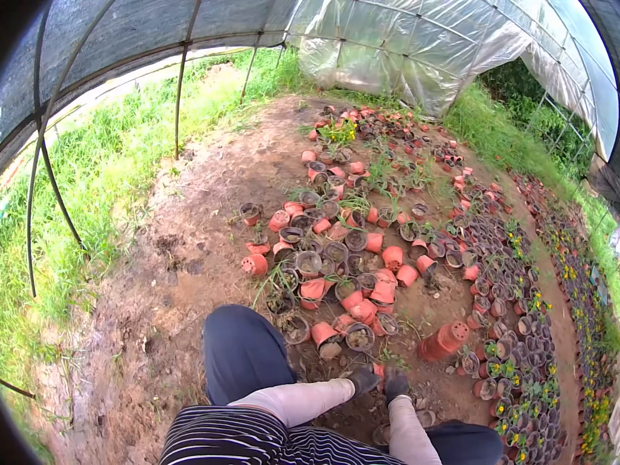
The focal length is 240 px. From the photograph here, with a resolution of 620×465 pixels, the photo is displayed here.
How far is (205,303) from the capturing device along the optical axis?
2.778 ft

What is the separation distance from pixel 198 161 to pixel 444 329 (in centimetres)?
163.0

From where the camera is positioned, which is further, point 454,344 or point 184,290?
point 184,290

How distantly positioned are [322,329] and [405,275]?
440 mm

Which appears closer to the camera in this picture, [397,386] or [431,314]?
[397,386]

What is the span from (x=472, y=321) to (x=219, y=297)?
1111 mm

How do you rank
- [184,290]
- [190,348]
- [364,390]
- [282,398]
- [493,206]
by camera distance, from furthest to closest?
[493,206] → [184,290] → [190,348] → [364,390] → [282,398]

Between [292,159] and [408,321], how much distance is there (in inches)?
46.42

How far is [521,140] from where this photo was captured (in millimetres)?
2071

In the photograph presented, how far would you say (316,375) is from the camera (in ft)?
2.360

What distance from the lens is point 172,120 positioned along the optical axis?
1718mm

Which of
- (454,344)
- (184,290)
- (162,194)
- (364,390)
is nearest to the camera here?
(364,390)

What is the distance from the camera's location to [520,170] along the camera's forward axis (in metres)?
2.134

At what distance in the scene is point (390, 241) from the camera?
1122 millimetres

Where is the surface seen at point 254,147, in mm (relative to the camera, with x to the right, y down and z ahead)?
(-395, -595, 1570)

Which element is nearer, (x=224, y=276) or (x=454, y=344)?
(x=454, y=344)

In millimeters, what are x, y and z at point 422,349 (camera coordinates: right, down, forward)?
(420, 446, 753)

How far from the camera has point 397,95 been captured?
2466mm

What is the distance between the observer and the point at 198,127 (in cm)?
168.3

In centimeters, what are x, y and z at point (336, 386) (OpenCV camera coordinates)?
(4.8, 32.5, 42.7)

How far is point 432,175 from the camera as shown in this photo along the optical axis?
5.100 feet

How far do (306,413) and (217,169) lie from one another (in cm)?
136.2

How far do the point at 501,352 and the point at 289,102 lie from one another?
2.740 metres
